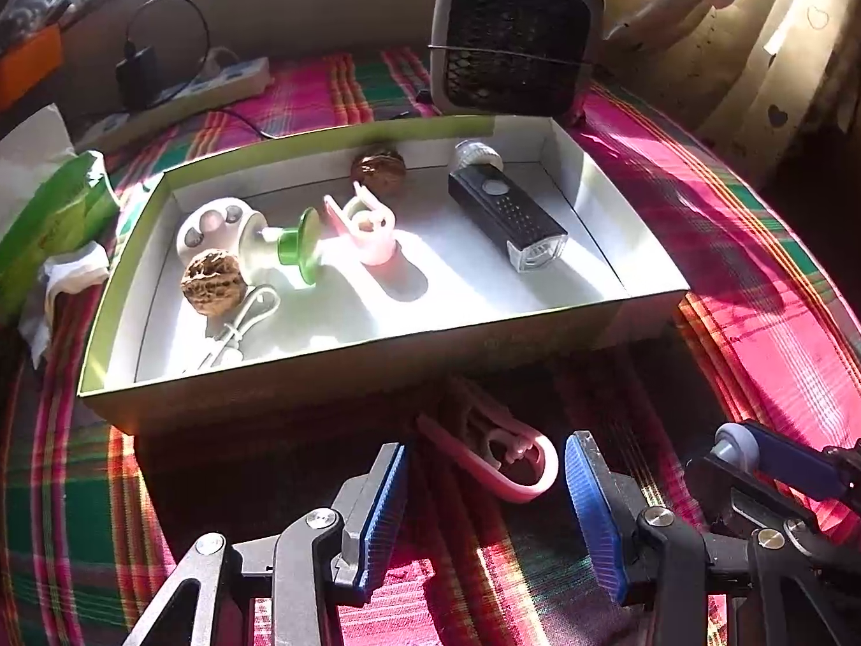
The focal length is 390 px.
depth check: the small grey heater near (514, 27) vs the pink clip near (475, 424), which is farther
The small grey heater.
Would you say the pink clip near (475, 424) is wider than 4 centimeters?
No.
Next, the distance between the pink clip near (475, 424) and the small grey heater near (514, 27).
About 0.244 meters.
